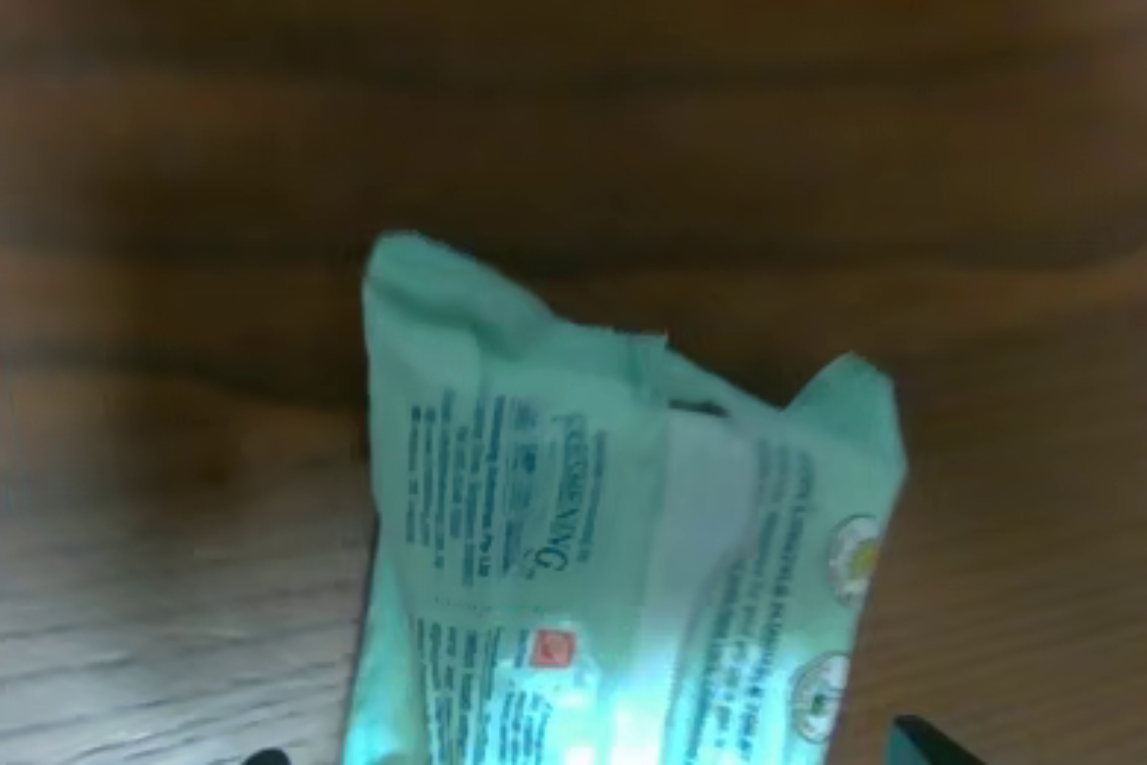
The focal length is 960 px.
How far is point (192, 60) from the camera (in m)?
0.125
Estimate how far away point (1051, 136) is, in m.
0.172
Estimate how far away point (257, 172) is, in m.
0.129
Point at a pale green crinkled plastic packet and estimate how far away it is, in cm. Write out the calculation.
Location: (633, 519)
Endpoints: (368, 621), (845, 668)
Apparent span = √((845 - 368)² + (668 - 621)²) = 479 px
Real span ≈ 6.6 cm
Depth = focal length · real span / apparent span = 960 · 6.6 / 479 = 13.2 cm
